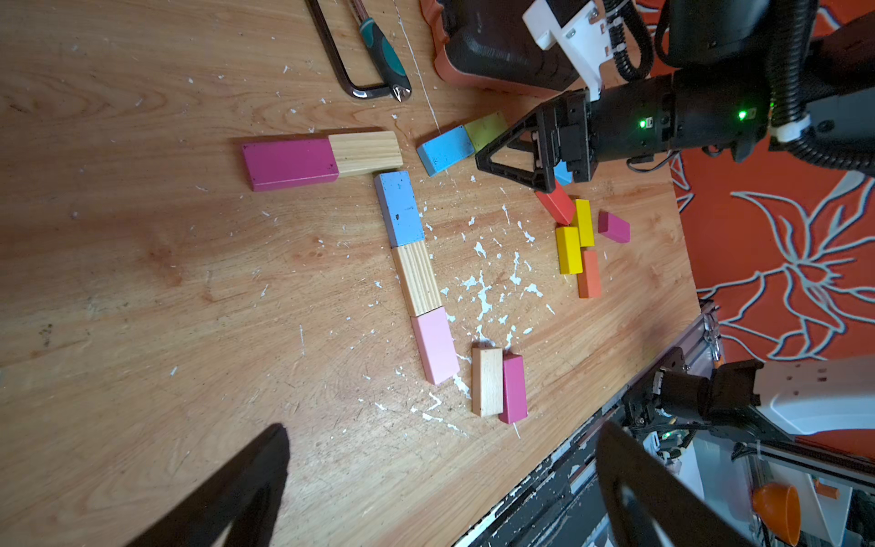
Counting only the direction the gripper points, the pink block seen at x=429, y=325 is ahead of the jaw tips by 15.9 cm.
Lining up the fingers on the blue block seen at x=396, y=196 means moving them 4.0 cm left and 1.7 cm up.
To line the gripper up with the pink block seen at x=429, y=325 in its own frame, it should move 1.1 cm left and 8.1 cm down.
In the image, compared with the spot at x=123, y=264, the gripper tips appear lower.
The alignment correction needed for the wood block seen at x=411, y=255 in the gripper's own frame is 2.7 cm left and 2.7 cm down.
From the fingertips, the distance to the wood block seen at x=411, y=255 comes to 18.7 cm.
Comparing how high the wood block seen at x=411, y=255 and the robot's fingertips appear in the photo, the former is higher.
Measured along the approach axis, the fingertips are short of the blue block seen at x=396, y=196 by 20.2 cm.
